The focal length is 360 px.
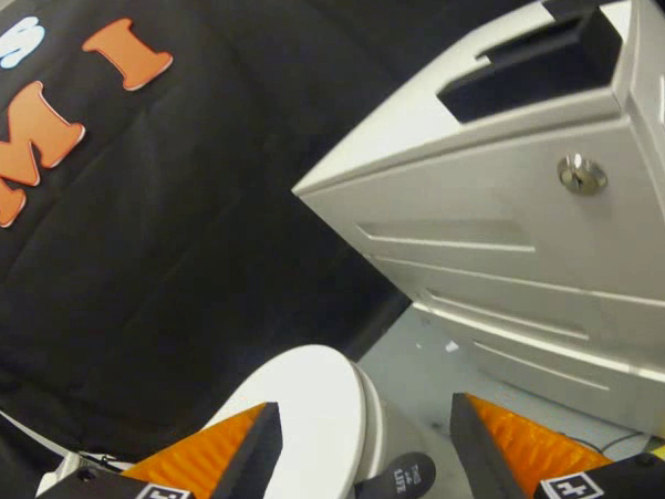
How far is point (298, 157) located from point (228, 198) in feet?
0.813

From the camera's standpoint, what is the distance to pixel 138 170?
0.889m

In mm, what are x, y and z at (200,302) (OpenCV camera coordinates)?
(-403, 181, 1045)

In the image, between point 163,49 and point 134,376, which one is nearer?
point 163,49

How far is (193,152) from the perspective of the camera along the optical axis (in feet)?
3.064

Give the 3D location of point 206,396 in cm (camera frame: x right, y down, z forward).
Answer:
(-46.2, 59.3, 114.3)

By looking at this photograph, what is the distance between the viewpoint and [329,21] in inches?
38.32

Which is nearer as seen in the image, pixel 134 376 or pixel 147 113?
pixel 147 113

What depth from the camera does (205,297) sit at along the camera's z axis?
1.045 metres

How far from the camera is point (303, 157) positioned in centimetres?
105.8

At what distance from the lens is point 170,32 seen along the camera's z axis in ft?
2.674

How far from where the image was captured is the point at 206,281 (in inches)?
40.81

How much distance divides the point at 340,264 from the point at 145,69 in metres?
0.943

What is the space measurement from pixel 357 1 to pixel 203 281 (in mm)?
1133

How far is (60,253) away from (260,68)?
2.811ft

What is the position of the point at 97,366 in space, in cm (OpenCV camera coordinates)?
(-80.2, 43.5, 97.5)

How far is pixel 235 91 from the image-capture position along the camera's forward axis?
935 mm

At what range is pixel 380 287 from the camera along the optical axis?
4.146 ft

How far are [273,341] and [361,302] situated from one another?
34.0 centimetres

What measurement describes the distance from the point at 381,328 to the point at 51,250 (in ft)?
3.821
